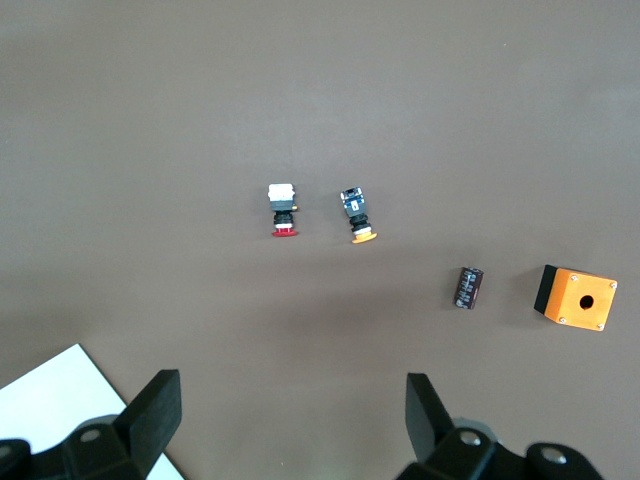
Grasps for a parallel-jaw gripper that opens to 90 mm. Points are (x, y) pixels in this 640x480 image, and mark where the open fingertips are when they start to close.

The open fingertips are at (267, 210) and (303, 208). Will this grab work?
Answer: Yes

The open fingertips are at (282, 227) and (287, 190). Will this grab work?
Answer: No

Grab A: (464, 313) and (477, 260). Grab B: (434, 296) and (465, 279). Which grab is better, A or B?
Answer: A

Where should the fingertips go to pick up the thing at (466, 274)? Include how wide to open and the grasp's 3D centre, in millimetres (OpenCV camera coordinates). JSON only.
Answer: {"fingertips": [[445, 277], [487, 290]], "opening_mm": 71, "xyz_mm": [228, 67, 612]}

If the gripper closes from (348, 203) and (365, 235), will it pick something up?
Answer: No

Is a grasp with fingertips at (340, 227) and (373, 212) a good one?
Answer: Yes

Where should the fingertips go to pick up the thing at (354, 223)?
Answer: [[341, 219], [371, 208]]

